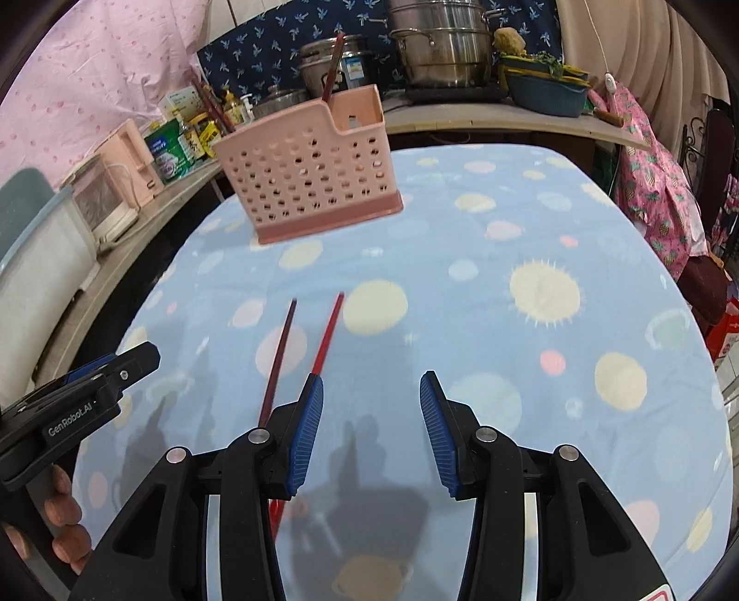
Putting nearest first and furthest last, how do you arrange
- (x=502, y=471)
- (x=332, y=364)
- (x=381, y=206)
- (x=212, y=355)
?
(x=502, y=471)
(x=332, y=364)
(x=212, y=355)
(x=381, y=206)

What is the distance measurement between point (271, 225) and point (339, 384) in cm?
22.4

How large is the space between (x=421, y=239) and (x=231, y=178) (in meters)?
0.223

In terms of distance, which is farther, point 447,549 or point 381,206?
point 381,206

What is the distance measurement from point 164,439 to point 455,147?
1.872ft

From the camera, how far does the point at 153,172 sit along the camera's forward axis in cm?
55.1

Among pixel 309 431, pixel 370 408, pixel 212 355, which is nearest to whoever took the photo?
pixel 309 431

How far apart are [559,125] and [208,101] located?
2.057 ft

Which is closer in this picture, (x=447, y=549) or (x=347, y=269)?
(x=447, y=549)

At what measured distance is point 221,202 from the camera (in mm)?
629

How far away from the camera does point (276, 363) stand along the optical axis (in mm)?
210

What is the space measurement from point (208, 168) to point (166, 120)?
0.601 metres

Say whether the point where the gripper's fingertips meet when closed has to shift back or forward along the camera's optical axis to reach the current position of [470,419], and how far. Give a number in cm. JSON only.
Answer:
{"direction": "back", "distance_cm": 4.3}

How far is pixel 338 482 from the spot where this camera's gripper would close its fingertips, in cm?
7.0

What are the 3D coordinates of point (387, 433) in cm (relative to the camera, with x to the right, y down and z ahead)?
(1.0, 7.4, 16.0)

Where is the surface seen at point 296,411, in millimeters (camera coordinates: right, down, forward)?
(-26, 35, 92)

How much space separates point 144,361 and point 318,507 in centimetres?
13.6

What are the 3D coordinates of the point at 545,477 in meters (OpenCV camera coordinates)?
(0.051, 0.049, 0.062)

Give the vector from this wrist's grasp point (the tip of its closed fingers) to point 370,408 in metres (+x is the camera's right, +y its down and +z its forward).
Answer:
(-0.002, 0.025, 0.044)

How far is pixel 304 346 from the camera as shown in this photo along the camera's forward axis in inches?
8.52

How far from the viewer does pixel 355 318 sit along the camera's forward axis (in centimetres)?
22.3

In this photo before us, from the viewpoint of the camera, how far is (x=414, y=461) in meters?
0.146

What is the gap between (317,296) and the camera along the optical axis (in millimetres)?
249

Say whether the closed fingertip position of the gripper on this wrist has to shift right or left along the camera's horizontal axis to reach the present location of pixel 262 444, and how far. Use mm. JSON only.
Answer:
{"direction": "left", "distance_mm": 33}

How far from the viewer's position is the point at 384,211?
31.3 cm

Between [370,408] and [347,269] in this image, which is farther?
[347,269]

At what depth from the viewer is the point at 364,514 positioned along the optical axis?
13.1cm
